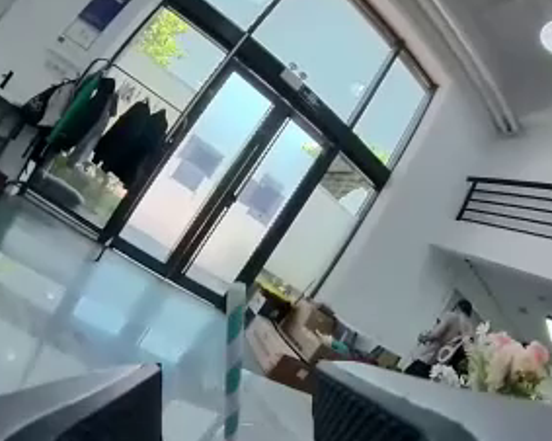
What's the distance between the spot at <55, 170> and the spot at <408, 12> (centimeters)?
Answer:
477.1
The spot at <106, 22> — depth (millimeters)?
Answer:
2093
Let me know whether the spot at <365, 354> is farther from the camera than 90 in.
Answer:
Yes
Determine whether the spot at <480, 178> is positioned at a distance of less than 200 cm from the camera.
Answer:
No
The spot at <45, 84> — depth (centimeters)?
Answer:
197.2
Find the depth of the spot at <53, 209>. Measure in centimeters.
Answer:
239.8
